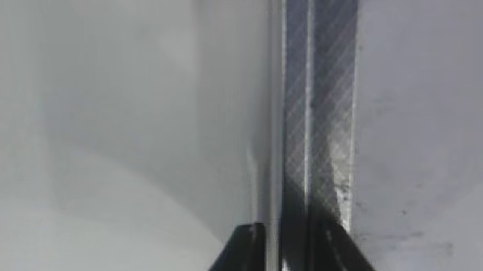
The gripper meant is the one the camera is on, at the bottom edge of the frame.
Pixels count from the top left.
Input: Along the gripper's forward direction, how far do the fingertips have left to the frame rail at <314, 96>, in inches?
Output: About 0.2 in.
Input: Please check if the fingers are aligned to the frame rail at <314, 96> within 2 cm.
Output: No.
